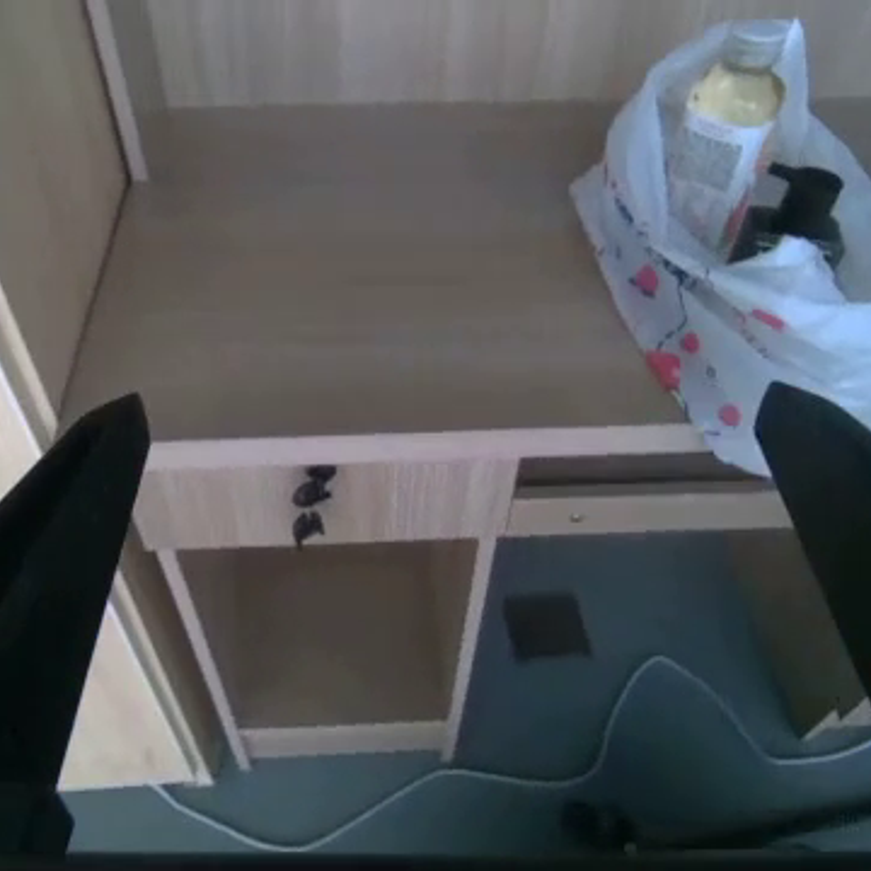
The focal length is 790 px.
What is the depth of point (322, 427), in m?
0.494
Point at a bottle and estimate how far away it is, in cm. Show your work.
Location: (722, 148)
Opposite edges: (683, 113), (771, 147)
Apparent size = √((771 - 683)² + (147 - 113)²) = 94 px
Actual size ≈ 6.6 cm
Depth = focal length × actual size / apparent size = 790 × 6.6 / 94 = 55.5 cm
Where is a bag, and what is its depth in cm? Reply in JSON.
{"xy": [743, 325], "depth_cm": 46.1}
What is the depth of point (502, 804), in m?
0.935
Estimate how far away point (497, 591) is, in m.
1.107
